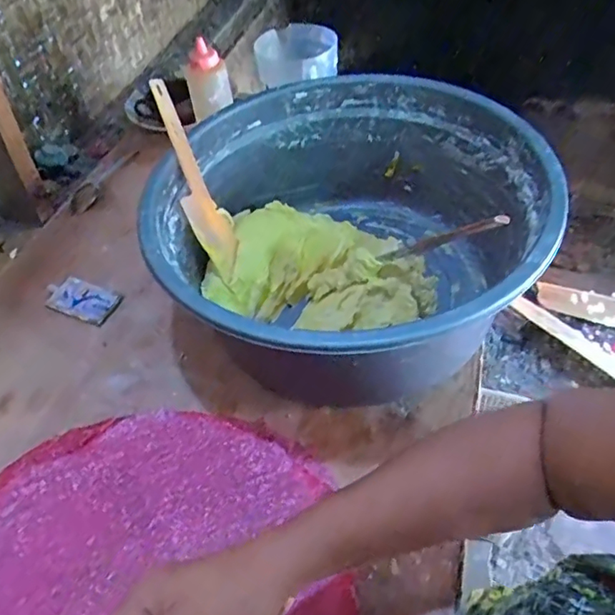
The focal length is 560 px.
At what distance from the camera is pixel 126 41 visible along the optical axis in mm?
1210

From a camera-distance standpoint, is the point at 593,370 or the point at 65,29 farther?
the point at 593,370

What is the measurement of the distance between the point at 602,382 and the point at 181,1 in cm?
158.8

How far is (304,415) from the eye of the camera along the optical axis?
1.890ft

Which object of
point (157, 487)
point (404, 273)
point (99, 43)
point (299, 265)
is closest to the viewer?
point (157, 487)

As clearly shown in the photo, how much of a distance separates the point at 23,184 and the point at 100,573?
25.59 inches

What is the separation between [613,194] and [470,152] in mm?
1556

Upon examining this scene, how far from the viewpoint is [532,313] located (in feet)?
5.489

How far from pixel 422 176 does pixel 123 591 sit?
21.86 inches

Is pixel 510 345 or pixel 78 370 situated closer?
pixel 78 370

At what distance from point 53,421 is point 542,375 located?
4.855 feet

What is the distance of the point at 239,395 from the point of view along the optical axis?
0.597 meters

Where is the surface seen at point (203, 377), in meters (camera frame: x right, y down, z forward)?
(-0.115, 0.078, 0.613)

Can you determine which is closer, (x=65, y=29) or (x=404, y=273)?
(x=404, y=273)

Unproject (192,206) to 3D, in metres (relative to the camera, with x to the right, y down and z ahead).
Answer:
(-0.127, -0.112, 0.617)

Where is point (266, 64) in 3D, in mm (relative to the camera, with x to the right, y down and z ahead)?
(-63, -375, 855)

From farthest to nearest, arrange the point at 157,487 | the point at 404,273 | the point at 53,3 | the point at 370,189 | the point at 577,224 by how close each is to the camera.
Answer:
the point at 577,224
the point at 53,3
the point at 370,189
the point at 404,273
the point at 157,487

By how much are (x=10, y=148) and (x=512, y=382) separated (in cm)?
145.7

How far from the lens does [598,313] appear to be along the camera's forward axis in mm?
1781

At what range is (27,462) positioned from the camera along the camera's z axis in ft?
1.792

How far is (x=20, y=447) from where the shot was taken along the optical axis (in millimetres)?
573

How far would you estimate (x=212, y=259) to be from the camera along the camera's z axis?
2.033ft

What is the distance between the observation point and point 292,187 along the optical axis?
29.66 inches
